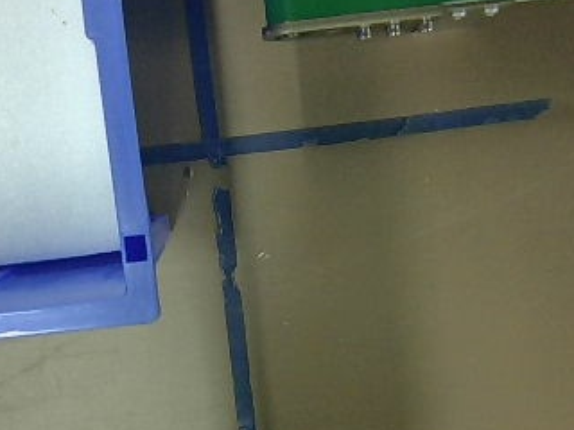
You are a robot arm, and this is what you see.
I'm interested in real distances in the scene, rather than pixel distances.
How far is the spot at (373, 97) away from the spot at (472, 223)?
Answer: approximately 8.8 cm
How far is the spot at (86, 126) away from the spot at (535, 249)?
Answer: approximately 25.2 cm
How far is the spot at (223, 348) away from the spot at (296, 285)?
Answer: approximately 5.4 cm
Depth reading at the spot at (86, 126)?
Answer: approximately 41.7 cm
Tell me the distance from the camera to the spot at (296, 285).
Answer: approximately 46.1 cm
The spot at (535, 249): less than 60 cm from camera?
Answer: yep
